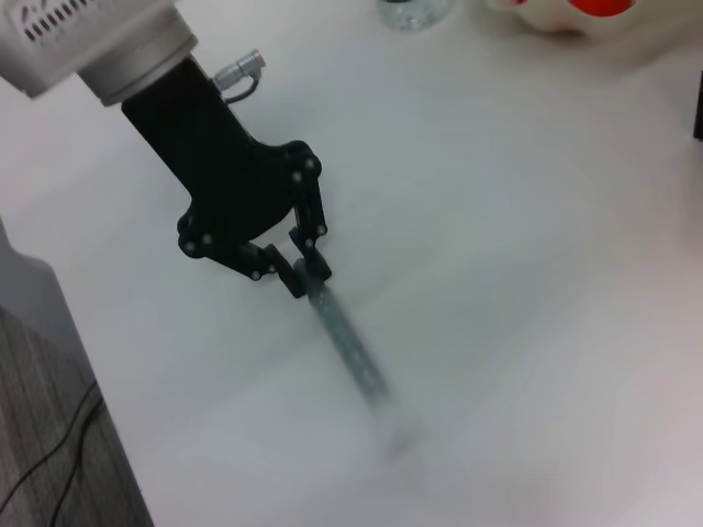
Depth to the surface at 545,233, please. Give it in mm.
397 mm.
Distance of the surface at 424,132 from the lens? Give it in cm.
47.5 cm.
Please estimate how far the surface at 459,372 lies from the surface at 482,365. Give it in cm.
1.3 cm.
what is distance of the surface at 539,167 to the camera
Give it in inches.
16.8 in.
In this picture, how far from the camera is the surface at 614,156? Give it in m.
0.414 m.
